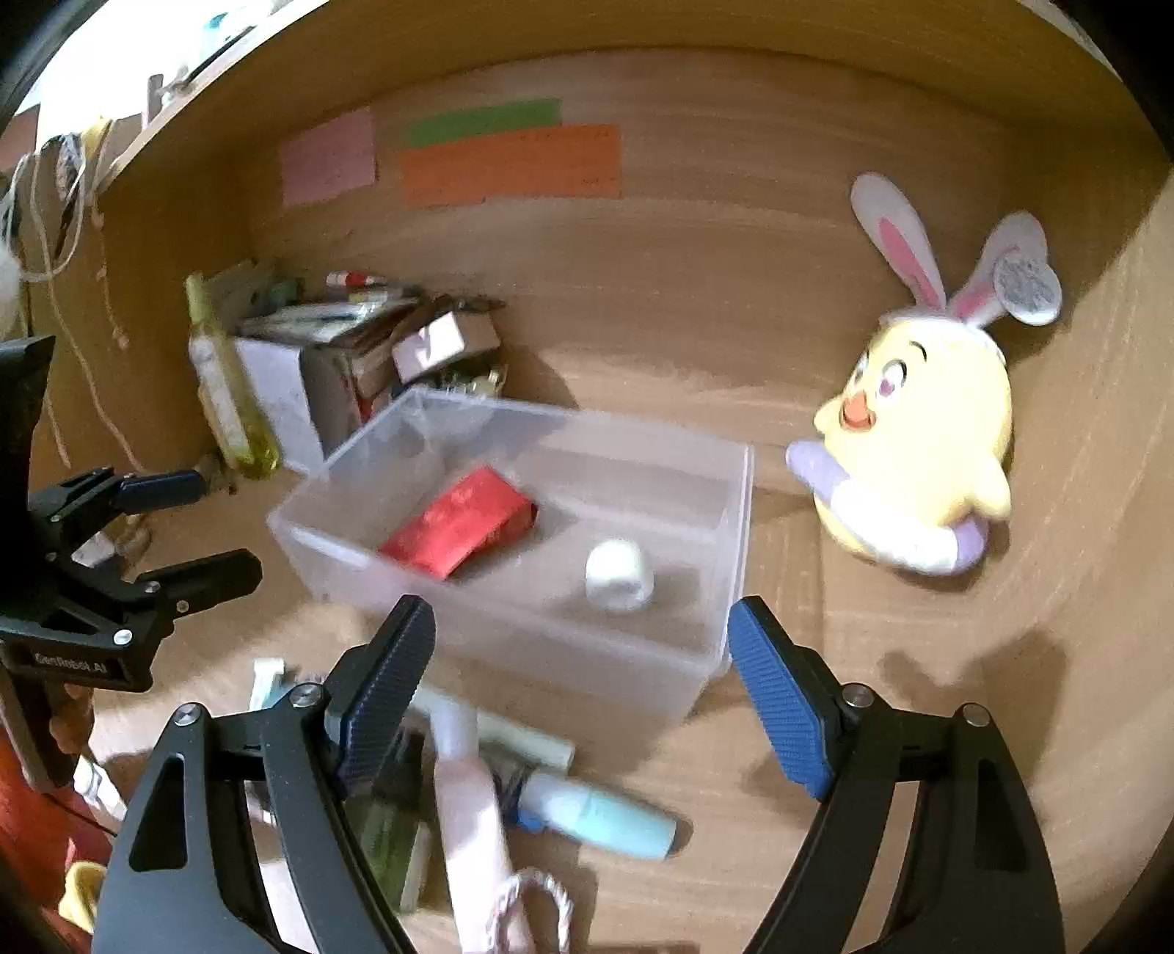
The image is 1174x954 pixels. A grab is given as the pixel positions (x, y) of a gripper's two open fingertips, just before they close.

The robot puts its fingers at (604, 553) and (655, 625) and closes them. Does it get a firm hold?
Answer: Yes

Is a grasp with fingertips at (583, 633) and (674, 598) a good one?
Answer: No

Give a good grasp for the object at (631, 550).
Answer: [[572, 599], [662, 576]]

